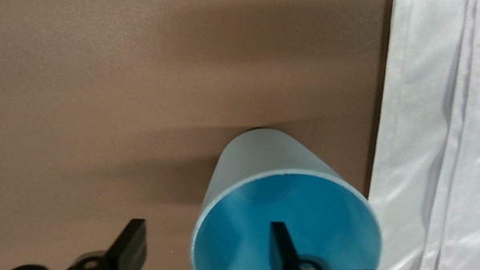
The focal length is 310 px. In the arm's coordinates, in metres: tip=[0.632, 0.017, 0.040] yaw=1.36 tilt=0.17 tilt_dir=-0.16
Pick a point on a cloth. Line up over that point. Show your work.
Cloth: at (432, 130)
Spot straight below the gripper: (207, 242)
Error right in the picture ≈ 0.140 m
Error up in the picture ≈ 0.047 m
Picture right, in the arm's axes = (cos(yaw), sin(yaw)) = (cos(1.36), sin(1.36)) = (0.209, 0.978)
Picture up, in the arm's axes = (-sin(yaw), cos(yaw)) = (-0.978, 0.209)
Move = error right × picture right + error up × picture up = 0.140 × (0.209, 0.978) + 0.047 × (-0.978, 0.209) = (-0.017, 0.147) m
Goal = tip + move = (0.632, 0.017) + (-0.017, 0.147) = (0.615, 0.164) m
Distance to move = √((-0.017)² + 0.147²) = 0.148 m
Lined up before moving (within 0.02 m)? 0.148 ≥ 0.02, so no
